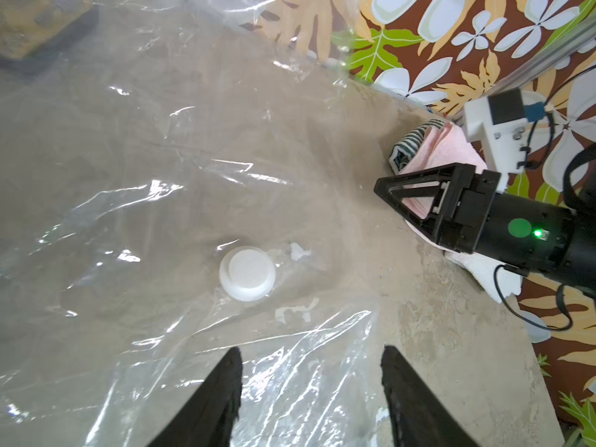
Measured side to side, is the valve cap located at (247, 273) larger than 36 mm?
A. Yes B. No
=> A
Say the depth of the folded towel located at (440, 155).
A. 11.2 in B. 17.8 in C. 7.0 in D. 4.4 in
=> B
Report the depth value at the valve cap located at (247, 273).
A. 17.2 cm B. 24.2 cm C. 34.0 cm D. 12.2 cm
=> B
